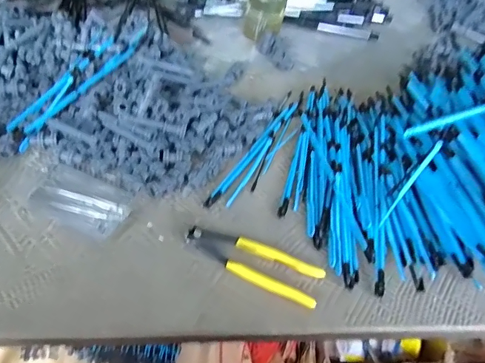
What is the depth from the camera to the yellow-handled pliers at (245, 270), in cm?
51.6
